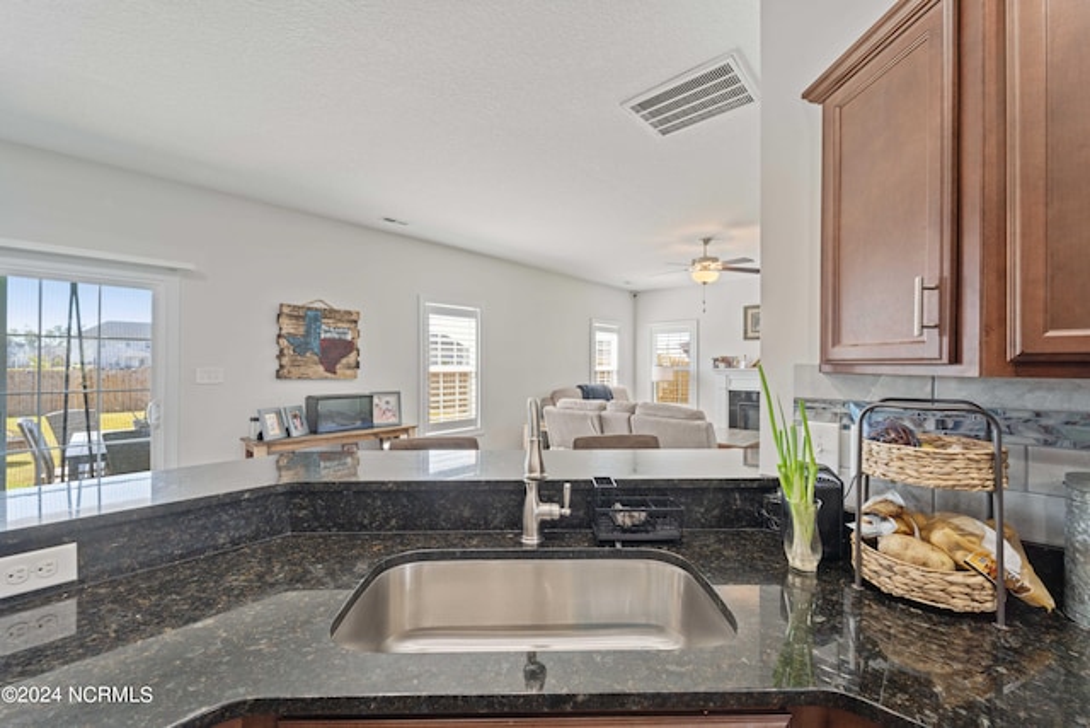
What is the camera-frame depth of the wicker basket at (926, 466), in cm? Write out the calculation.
Opposite edges: (861, 455), (1009, 468)
Actual size across the view ≈ 28.4 cm
Size in the image = √((1009 − 861)² + (468 − 455)²) = 149 px
Focal length ≈ 460 px
Distance from the camera = focal length × actual size ÷ size in the image = 460 × 28.4 ÷ 149 = 87.7 cm
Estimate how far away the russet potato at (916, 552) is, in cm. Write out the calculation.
Opposite edges: (877, 539), (956, 566)
Actual size across the view ≈ 16.5 cm
Size in the image = √((956 − 877)² + (566 − 539)²) = 83 px
Distance from the camera = focal length × actual size ÷ size in the image = 460 × 16.5 ÷ 83 = 91.4 cm
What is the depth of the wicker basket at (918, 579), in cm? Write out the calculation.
Opposite edges: (860, 563), (997, 600)
Actual size across the view ≈ 26.2 cm
Size in the image = √((997 − 860)² + (600 − 563)²) = 142 px
Distance from the camera = focal length × actual size ÷ size in the image = 460 × 26.2 ÷ 142 = 84.9 cm
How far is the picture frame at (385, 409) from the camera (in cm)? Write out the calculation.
Opposite edges: (387, 391), (387, 426)
Actual size across the view ≈ 33.4 cm
Size in the image = 426 − 391 = 35 px
Distance from the camera = focal length × actual size ÷ size in the image = 460 × 33.4 ÷ 35 = 439.0 cm
